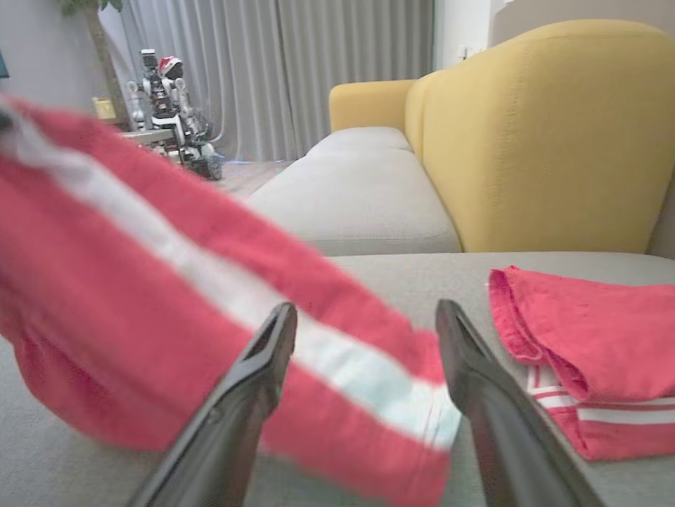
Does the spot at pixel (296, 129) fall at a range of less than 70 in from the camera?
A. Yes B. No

B.

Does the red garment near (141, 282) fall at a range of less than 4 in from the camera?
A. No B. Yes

A.

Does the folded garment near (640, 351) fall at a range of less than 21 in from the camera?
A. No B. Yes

B.

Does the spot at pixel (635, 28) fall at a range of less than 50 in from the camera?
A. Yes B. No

A.

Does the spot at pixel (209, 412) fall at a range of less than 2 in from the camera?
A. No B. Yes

A.

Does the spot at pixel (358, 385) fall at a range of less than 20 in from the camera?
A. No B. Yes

B.

